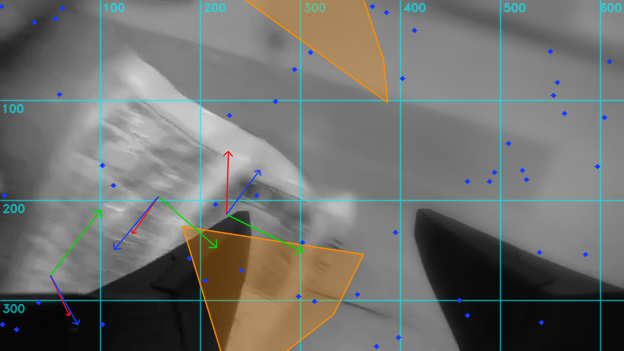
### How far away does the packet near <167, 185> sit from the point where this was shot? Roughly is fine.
12cm

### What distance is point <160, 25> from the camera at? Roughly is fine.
14cm

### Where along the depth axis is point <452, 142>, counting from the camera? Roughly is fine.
13cm

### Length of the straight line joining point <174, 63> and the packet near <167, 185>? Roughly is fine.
6cm

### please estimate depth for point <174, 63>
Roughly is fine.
14cm

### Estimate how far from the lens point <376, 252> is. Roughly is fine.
15cm

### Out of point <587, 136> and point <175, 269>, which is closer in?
point <175, 269>

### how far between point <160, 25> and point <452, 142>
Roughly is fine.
14cm

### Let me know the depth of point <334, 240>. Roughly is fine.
13cm

